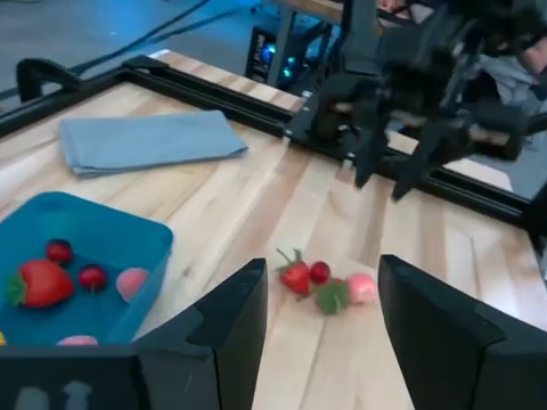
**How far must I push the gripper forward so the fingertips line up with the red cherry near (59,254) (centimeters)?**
19.9 cm

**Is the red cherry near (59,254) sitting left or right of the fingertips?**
Left

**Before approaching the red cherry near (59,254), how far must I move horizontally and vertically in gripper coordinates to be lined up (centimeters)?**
Left: 21.7 cm / down: 9.7 cm

